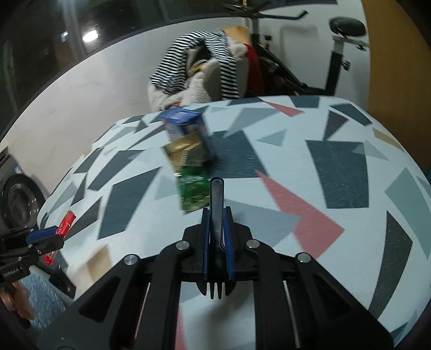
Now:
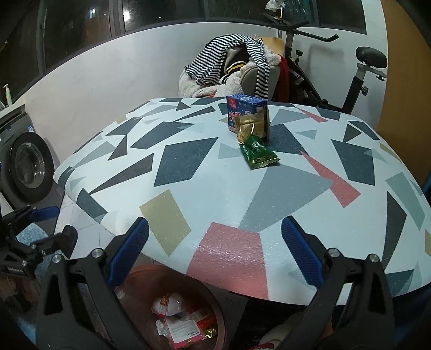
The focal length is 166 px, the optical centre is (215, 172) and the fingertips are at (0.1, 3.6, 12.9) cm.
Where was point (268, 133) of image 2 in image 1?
[212, 153]
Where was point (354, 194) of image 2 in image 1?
[333, 233]
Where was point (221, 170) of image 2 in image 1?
[153, 216]
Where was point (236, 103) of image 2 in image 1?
[169, 124]
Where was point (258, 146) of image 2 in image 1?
[191, 181]
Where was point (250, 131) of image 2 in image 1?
[180, 161]
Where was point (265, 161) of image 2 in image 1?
[203, 199]
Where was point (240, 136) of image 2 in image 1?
[173, 168]
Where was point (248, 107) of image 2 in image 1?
[176, 128]
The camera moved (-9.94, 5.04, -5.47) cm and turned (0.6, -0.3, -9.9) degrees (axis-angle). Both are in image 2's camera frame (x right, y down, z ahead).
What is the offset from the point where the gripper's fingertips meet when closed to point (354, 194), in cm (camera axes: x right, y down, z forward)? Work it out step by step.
Match in image 1: (333, 233)
Lens distortion: too large to triangulate
Depth: about 18.1 cm
Right of the camera: about 20.6 cm
Down from the camera: about 3.3 cm
From the fingertips = (right, down, depth) - fingertips = (20.6, 3.3, 18.1) - (0.1, 3.6, 12.9) = (20.5, -0.3, 5.2) cm
Between the fingers? no
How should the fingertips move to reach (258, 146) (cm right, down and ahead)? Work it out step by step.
Match in image 1: (191, 181)
Lens distortion: small
Corrected for the turn = (191, 181) rotated by (-0.6, 0.3, 9.9) degrees = (191, 179)
Parallax in x = 191 - 258 = -67 px
Pixels from centre = 191 - 215 = -24 px
Depth = (focal length * move right - pixels from centre * move ahead) / parallax = (166 * (-9.94) - (-24) * (-5.47)) / (-67) = (-1650.04 - 131.28) / (-67) = -1781.32 / (-67) = 26.6 cm
Right of the camera: about 7.1 cm
Down from the camera: about -4.3 cm
From the fingertips = (right, down, depth) - fingertips = (7.1, -4.3, 26.6) - (0.1, 3.6, 12.9) = (7.0, -7.9, 13.7) cm
Between the fingers? no
